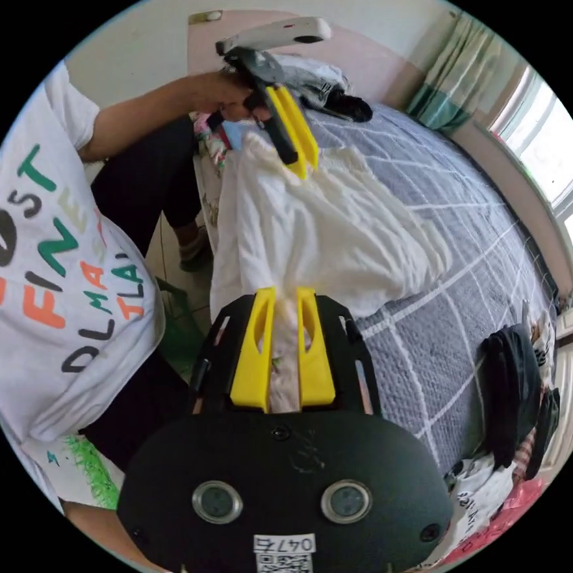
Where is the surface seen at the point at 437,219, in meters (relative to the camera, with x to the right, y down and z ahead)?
(0.371, -0.170, 0.340)

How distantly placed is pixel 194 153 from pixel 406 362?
1.990 feet

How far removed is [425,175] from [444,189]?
8.6 centimetres

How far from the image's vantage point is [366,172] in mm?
260

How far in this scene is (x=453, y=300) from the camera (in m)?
0.254

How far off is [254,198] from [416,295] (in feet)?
0.889

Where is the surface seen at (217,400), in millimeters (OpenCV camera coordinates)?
(-25, 41, 56)

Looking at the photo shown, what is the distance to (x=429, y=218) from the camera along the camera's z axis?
332 millimetres

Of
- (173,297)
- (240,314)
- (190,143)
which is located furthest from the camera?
(173,297)

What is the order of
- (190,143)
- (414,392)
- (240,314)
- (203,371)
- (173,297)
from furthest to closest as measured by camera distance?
(173,297) > (190,143) > (414,392) > (240,314) > (203,371)

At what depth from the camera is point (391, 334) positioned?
0.698 ft

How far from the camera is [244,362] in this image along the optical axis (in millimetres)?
71

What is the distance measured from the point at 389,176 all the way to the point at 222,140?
40.0 cm

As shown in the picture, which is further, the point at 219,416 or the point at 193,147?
the point at 193,147

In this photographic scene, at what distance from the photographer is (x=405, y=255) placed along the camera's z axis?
0.209 m

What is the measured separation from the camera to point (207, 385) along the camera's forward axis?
6.2 cm

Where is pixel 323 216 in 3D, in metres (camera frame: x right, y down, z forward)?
(0.043, -0.083, 0.205)

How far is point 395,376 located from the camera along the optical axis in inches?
7.56

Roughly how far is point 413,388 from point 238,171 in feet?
1.251

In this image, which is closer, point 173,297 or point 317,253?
point 317,253

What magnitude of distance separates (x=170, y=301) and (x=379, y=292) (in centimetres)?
74.7

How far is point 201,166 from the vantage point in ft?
1.059

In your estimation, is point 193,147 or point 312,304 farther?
point 193,147
